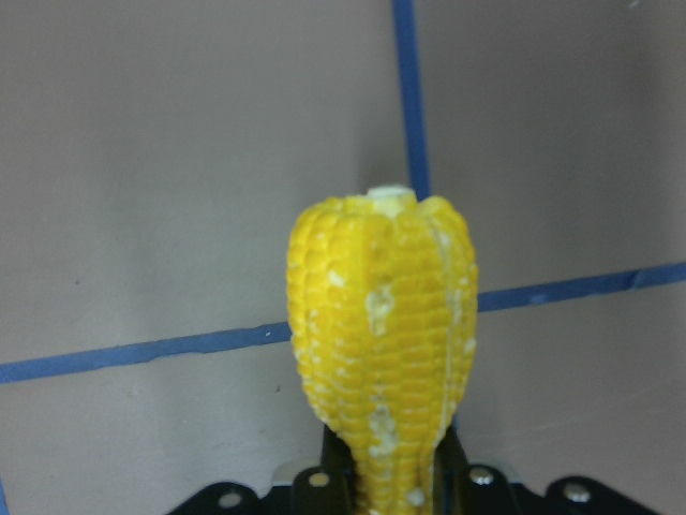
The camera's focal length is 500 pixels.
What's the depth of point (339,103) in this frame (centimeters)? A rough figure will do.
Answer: 24
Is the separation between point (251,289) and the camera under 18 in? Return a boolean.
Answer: True
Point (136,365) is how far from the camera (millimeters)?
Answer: 257
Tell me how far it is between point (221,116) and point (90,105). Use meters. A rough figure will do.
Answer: 0.06
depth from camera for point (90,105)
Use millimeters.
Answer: 237
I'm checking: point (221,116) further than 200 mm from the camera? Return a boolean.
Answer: True
